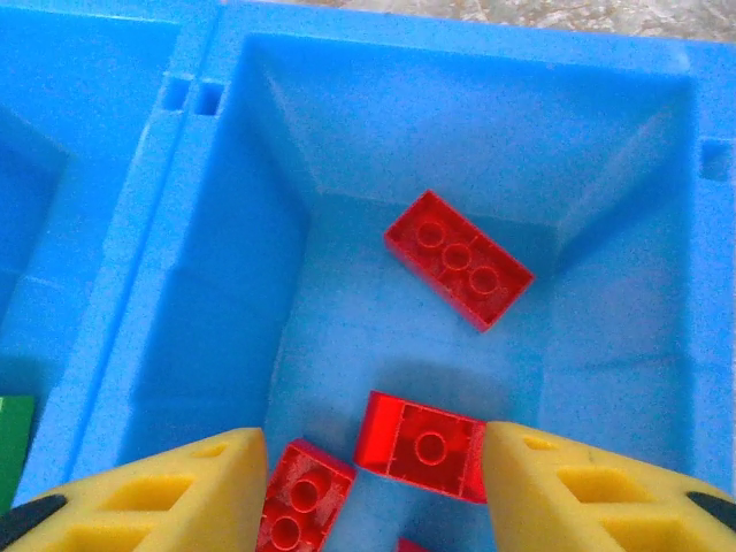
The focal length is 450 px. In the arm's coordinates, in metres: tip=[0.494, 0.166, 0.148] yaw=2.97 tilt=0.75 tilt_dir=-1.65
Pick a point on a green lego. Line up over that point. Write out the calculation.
Green lego: pixel (16, 408)
Where the gripper would land: (394, 432)
Gap right in the image ≈ -0.180 m
Gap up in the image ≈ 0.012 m
Image right, in the arm's axes = (cos(yaw), sin(yaw)) = (cos(2.97), sin(2.97)) = (-0.985, 0.171)
Image up, in the arm's axes = (-sin(yaw), cos(yaw)) = (-0.171, -0.985)
Move = gap right × image right + gap up × image up = -0.180 × (-0.985, 0.171) + 0.012 × (-0.171, -0.985) = (0.175, -0.043) m
New position = tip + move = (0.494, 0.166) + (0.175, -0.043) = (0.669, 0.123) m
Distance to move = √(0.175² + (-0.043)²) = 0.180 m
Lined up to begin with (within 0.02 m)? 0.180 ≥ 0.02, so no
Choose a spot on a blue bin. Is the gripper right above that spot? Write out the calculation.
Blue bin: pixel (202, 284)
Where the gripper would land: (394, 432)
Gap right in the image ≈ -0.054 m
Gap up in the image ≈ 0.046 m
Image right, in the arm's axes = (cos(yaw), sin(yaw)) = (cos(2.97), sin(2.97)) = (-0.985, 0.171)
Image up, in the arm's axes = (-sin(yaw), cos(yaw)) = (-0.171, -0.985)
Move = gap right × image right + gap up × image up = -0.054 × (-0.985, 0.171) + 0.046 × (-0.171, -0.985) = (0.045, -0.055) m
New position = tip + move = (0.494, 0.166) + (0.045, -0.055) = (0.539, 0.111) m
Distance to move = √(0.045² + (-0.055)²) = 0.071 m
Lined up (within 0.02 m)? 0.071 ≥ 0.02, so no
